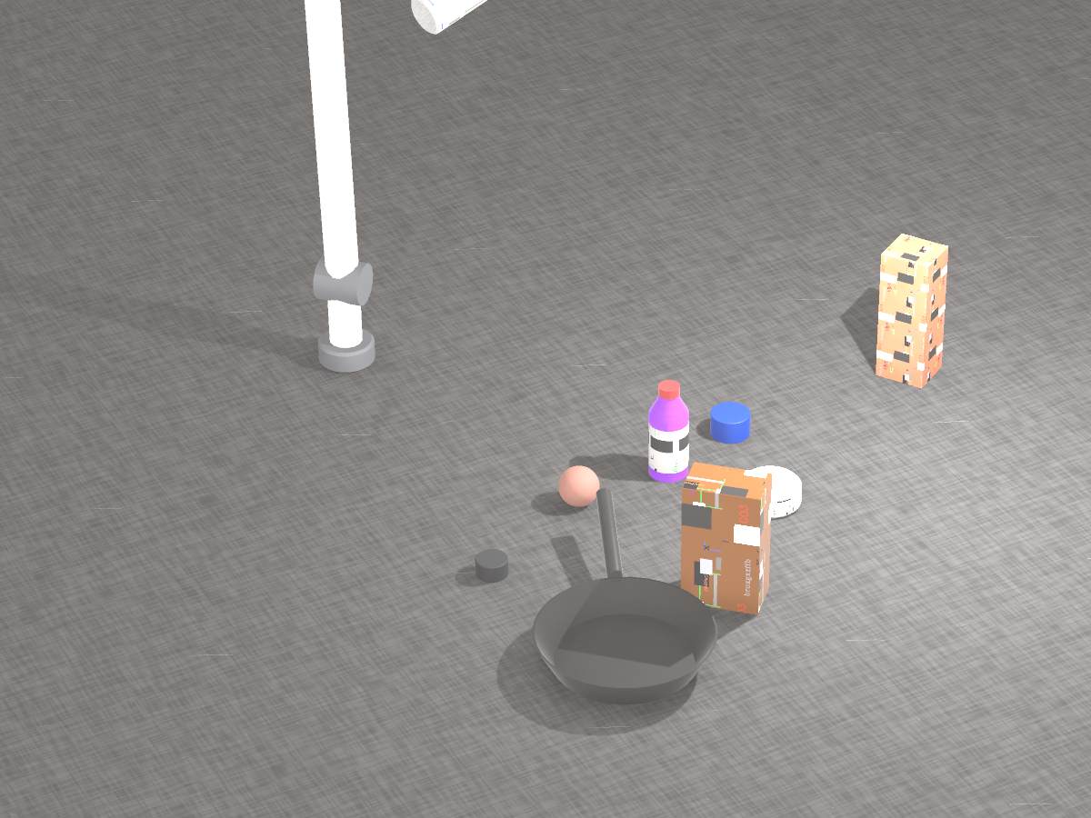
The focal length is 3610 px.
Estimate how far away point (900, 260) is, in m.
5.114
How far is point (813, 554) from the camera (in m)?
4.867
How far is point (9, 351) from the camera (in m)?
5.323
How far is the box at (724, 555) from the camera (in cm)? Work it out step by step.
True size ≈ 19.6 cm
Edge pixels: (723, 609), (727, 467)
Size in pixels = √((727 - 723)² + (609 - 467)²) = 142 px
Distance from the camera = focal length · true size / size in pixels = 3610 · 19.6 / 142 = 498.3 cm
